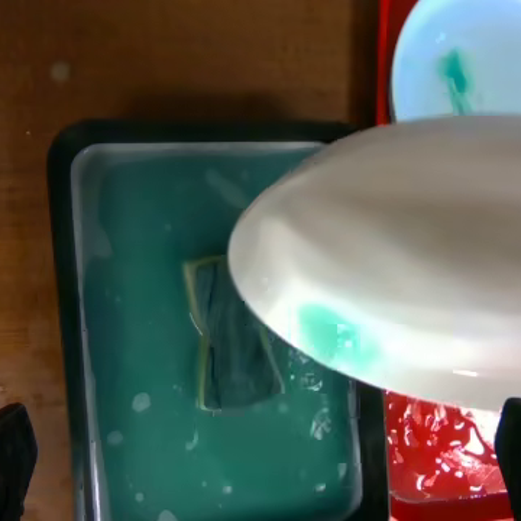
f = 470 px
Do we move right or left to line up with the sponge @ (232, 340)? left
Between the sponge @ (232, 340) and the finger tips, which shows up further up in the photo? the sponge @ (232, 340)
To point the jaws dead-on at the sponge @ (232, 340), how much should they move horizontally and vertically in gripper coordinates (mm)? left 23 and down 102
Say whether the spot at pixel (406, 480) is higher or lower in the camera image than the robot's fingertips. lower
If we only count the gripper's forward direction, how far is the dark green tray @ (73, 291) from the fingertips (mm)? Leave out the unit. 173
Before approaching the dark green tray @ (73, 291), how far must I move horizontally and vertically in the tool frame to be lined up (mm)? left 117 and down 67
